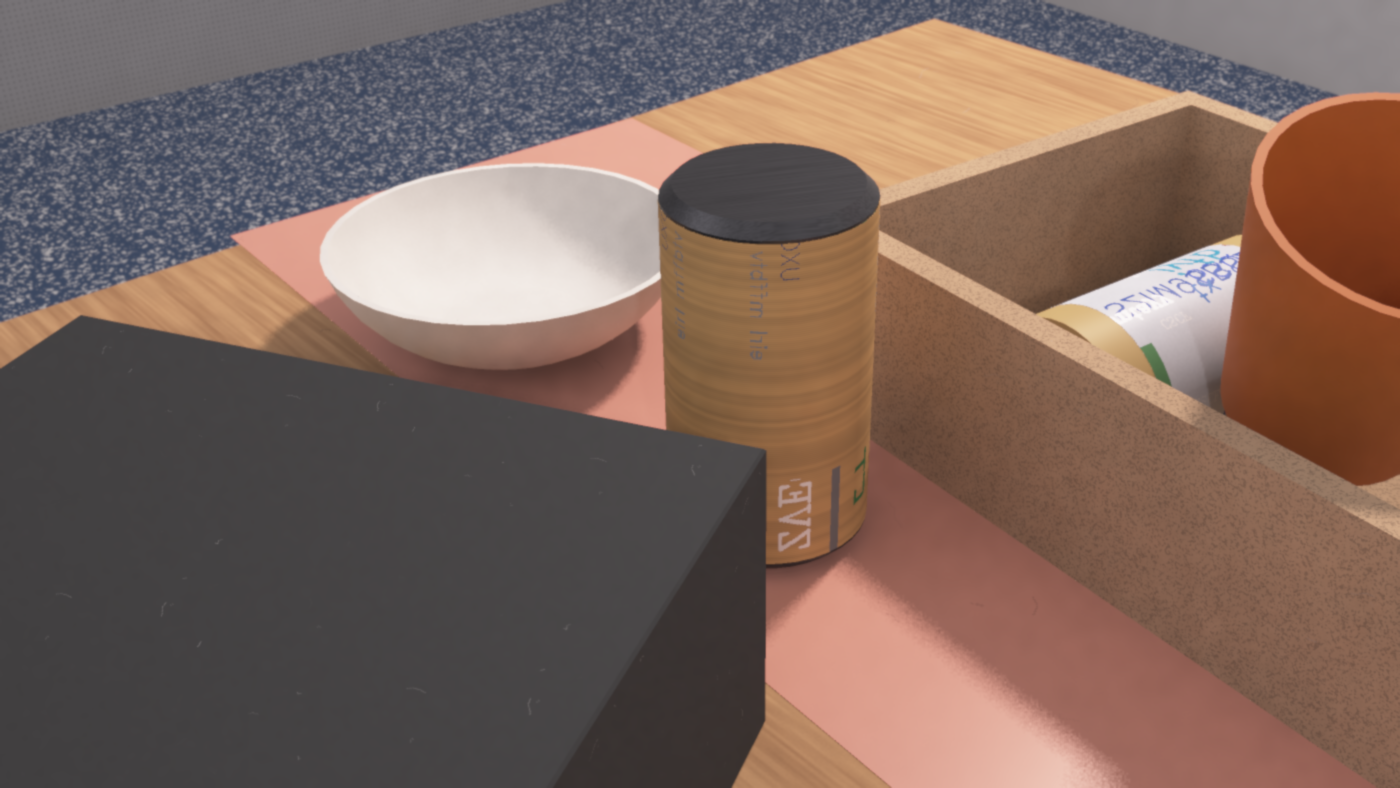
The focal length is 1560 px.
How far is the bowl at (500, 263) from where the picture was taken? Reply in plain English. Its depth is about 26.5in.
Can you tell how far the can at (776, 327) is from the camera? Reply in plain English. 17.7in or so.
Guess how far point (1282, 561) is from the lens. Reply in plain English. That's 16.5in.
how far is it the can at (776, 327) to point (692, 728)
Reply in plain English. Straight line: 5.0in.
